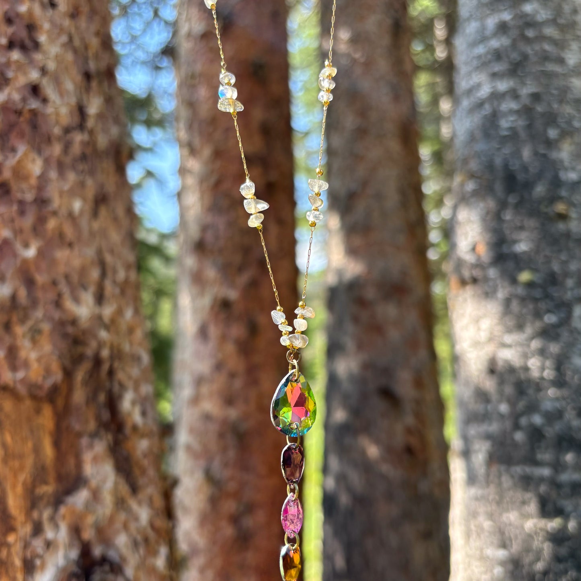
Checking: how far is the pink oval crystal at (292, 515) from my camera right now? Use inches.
Looks like 12 inches.
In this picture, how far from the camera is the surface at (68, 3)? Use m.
Looks like 0.29 meters.
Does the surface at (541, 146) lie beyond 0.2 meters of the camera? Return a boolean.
true
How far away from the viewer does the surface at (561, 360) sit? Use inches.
12 inches or so.
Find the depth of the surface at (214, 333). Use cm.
About 42 centimeters.
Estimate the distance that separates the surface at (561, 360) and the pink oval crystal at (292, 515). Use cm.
Around 11 centimeters, point to point.
